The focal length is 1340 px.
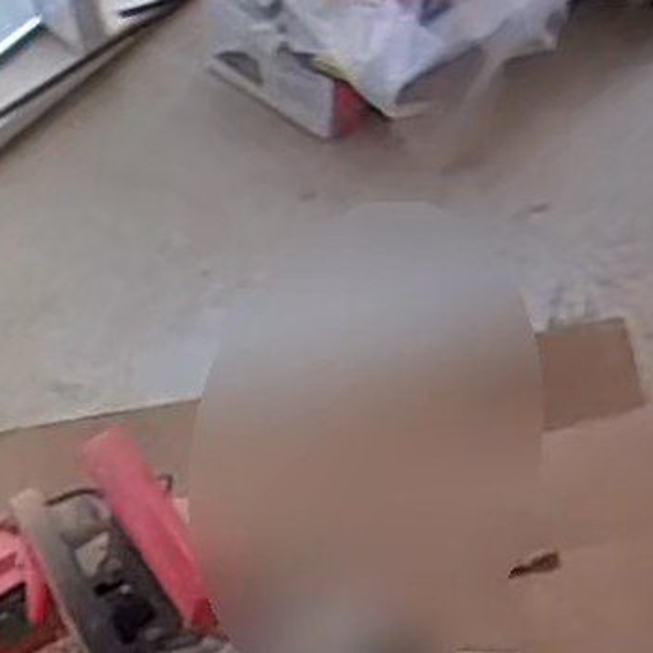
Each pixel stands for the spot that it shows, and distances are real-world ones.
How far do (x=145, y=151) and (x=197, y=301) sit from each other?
0.186 meters

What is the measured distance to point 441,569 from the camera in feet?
4.429

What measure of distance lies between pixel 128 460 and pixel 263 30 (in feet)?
2.310

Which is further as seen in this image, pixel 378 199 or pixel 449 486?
pixel 378 199

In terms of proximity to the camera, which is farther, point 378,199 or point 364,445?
point 378,199

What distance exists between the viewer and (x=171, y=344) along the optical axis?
152.3 centimetres

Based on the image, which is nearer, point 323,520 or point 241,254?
point 323,520

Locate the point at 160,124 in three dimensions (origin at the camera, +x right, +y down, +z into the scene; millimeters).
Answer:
(-195, -236, 1552)

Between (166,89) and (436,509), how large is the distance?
0.578 metres

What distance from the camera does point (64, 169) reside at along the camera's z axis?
1.541 meters

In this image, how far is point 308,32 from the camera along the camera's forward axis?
143.9cm

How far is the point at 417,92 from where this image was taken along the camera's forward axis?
1436mm

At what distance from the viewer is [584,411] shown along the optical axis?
1.425m

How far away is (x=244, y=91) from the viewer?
1.556m

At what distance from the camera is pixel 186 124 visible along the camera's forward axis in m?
1.557

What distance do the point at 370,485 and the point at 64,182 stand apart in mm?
505

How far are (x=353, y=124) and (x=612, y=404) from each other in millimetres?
424

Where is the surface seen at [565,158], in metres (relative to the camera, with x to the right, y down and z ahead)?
(0.269, -0.190, 1.521)

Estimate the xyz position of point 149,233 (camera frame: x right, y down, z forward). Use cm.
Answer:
(-20.6, -10.8, 154.7)

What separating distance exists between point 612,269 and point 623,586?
339 millimetres

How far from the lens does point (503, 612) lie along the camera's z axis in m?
1.346
